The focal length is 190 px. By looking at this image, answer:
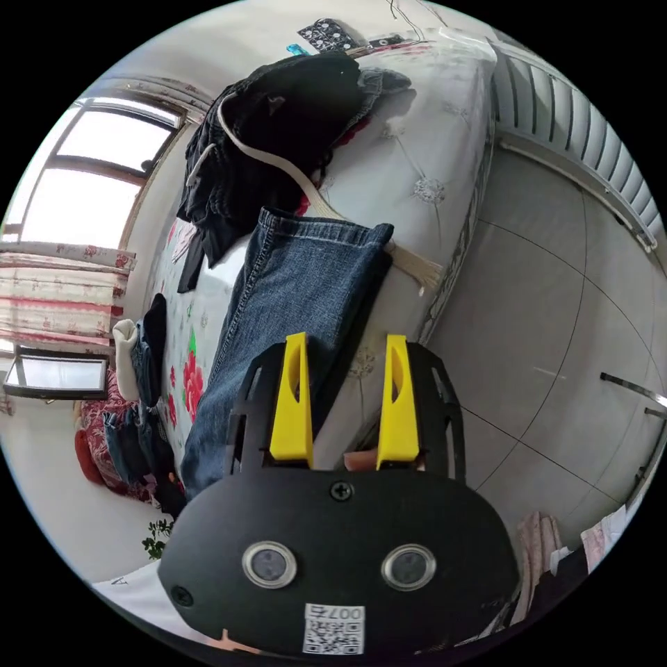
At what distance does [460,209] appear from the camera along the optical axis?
0.14 metres

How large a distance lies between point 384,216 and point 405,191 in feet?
0.11

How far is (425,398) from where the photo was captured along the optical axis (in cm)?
7.4

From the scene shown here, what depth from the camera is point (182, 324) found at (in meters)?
0.46

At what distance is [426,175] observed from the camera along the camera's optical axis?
136 mm

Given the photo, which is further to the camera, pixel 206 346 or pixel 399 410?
pixel 206 346

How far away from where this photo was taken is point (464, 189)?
0.13 metres

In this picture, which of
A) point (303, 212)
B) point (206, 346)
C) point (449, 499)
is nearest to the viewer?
point (449, 499)

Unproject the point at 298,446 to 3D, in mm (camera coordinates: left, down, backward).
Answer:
(13, 37, -61)

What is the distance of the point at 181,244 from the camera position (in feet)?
1.89

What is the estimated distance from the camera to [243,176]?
19.4 cm

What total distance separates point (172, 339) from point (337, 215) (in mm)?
674

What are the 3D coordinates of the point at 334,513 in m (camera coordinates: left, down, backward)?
(0.000, 0.045, -0.039)

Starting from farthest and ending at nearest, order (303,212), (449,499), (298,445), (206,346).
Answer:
(206,346) → (303,212) → (298,445) → (449,499)

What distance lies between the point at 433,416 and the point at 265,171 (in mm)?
314

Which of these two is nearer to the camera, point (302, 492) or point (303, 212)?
point (302, 492)

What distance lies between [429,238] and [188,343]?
1.752 ft

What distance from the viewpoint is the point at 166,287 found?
70.2cm

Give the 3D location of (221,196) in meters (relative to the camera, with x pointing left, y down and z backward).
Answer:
(0.166, -0.205, -0.207)

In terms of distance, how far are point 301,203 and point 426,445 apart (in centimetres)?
28.0

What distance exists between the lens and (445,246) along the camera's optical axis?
0.15m

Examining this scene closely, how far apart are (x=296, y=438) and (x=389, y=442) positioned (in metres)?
0.03
